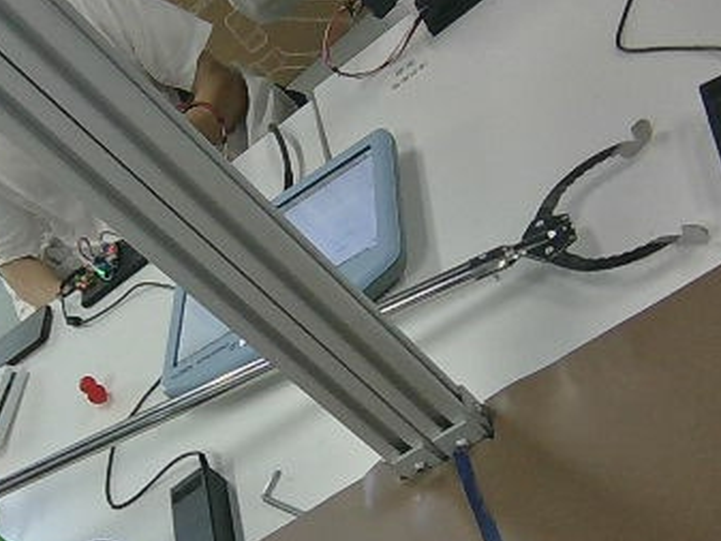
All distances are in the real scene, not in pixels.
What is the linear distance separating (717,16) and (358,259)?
0.36m

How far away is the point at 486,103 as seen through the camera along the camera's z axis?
1004 mm

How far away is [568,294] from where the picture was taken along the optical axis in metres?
0.78

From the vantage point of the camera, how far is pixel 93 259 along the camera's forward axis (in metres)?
1.29

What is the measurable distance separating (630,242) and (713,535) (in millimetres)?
306

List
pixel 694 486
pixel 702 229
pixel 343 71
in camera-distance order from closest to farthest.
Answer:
pixel 694 486, pixel 702 229, pixel 343 71

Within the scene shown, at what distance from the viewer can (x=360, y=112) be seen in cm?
115.2

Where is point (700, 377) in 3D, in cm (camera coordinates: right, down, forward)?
(18.5, 5.9, 56.7)

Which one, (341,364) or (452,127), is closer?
(341,364)

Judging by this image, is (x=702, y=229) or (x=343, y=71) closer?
(x=702, y=229)

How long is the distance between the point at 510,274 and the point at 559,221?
5.8 centimetres

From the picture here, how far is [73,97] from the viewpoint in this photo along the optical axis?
445mm

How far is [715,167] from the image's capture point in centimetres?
76.6

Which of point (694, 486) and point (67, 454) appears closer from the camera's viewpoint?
point (694, 486)

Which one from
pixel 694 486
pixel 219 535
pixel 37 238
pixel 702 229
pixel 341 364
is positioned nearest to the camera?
pixel 694 486

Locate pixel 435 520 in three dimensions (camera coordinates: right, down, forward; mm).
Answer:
(46, 154, 612)

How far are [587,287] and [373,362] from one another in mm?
254

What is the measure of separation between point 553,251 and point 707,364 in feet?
0.77

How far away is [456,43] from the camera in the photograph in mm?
1113

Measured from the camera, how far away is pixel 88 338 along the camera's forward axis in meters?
1.22

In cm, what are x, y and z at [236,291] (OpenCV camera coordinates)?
(-6.6, 1.1, 52.7)

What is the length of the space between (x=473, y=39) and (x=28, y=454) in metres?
0.69

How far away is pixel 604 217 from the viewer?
804mm
